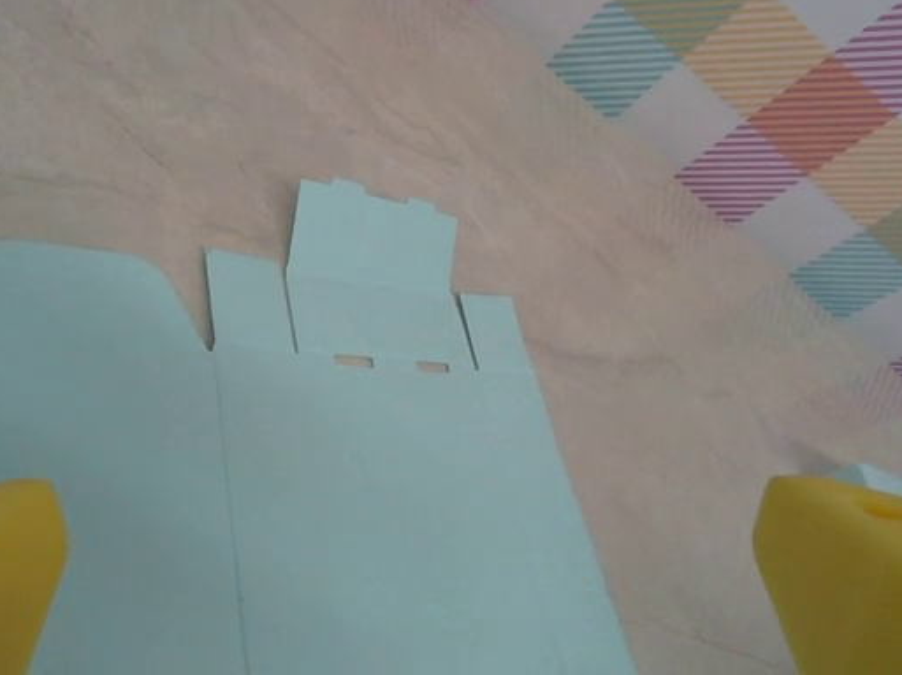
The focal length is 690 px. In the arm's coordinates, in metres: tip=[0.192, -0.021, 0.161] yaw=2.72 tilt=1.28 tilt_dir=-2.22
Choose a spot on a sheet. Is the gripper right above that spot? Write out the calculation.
Sheet: at (380, 500)
Where the gripper would land: below the picture
Error right in the picture ≈ 0.094 m
Error up in the picture ≈ 0.078 m
Picture right, in the arm's axes = (cos(yaw), sin(yaw)) = (cos(2.72), sin(2.72)) = (-0.912, 0.409)
Picture up, in the arm's axes = (-sin(yaw), cos(yaw)) = (-0.409, -0.912)
Move = error right × picture right + error up × picture up = 0.094 × (-0.912, 0.409) + 0.078 × (-0.409, -0.912) = (-0.118, -0.033) m
Goal = tip + move = (0.192, -0.021) + (-0.118, -0.033) = (0.074, -0.054) m
Length of the move = √((-0.118)² + (-0.033)²) = 0.123 m
Lined up (within 0.02 m)? 0.123 ≥ 0.02, so no
